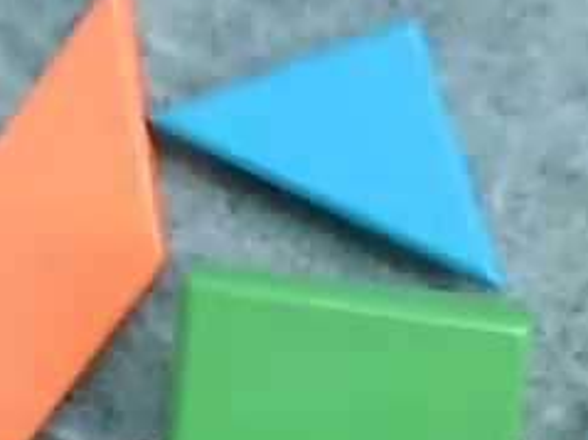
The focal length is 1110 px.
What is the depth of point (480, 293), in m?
0.142
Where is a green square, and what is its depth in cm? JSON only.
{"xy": [345, 431], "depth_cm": 11.7}
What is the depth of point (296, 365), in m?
0.116
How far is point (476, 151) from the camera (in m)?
0.140
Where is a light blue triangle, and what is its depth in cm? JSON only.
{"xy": [345, 126], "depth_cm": 13.1}
